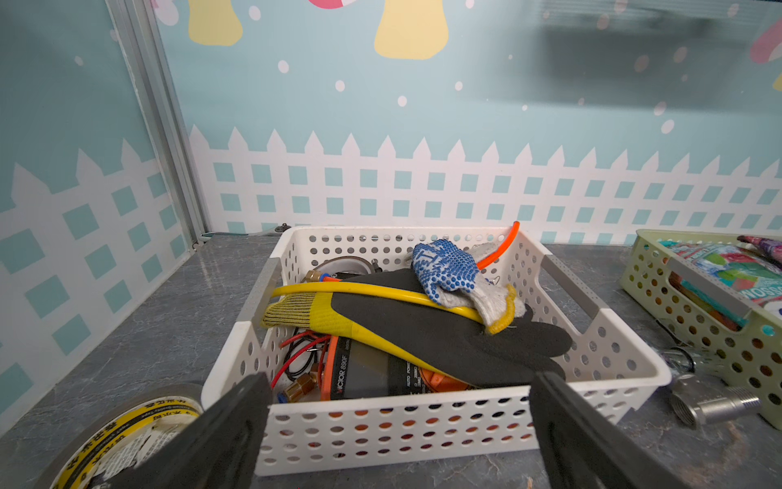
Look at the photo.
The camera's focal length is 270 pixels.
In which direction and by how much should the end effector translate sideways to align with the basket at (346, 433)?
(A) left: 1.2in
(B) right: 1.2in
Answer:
A
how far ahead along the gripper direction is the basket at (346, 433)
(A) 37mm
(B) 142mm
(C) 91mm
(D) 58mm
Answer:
A
